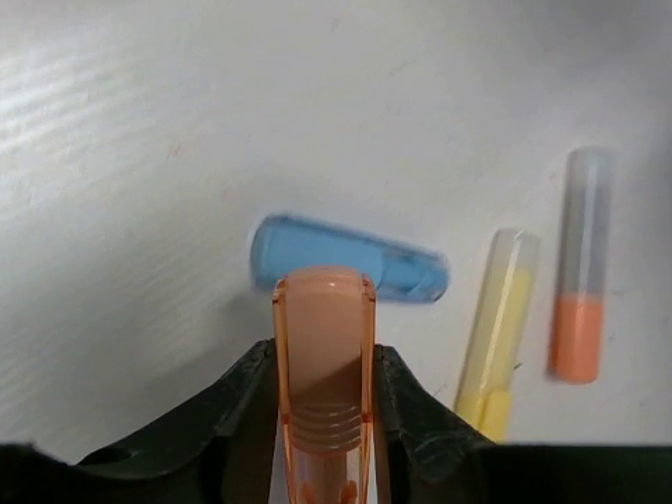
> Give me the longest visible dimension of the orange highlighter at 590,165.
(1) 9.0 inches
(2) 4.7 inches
(2) 4.7 inches
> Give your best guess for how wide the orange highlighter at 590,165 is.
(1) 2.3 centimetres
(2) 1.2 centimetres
(1) 2.3 centimetres
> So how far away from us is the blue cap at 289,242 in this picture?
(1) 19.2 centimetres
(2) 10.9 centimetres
(1) 19.2 centimetres
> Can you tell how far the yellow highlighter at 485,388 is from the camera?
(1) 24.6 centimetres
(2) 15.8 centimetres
(1) 24.6 centimetres
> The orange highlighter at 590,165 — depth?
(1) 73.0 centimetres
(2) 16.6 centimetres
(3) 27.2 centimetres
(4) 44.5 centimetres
(3) 27.2 centimetres
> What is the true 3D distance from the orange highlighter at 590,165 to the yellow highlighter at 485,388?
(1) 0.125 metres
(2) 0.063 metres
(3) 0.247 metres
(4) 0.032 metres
(1) 0.125 metres
